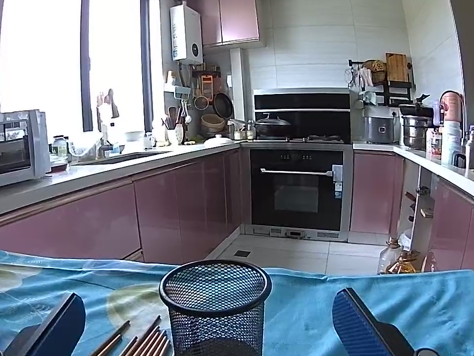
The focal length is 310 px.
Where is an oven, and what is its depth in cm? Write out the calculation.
Position in the image: (300, 185)
Endpoints: (298, 237), (301, 142)
Apparent span = sqrt((301 - 298)^2 + (237 - 142)^2) = 95 px
Real span: about 78.0 cm
Distance from the camera = focal length * real span / apparent span = 310 * 78.0 / 95 = 254.5 cm
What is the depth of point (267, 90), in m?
2.701
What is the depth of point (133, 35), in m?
2.220
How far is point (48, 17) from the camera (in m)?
1.396
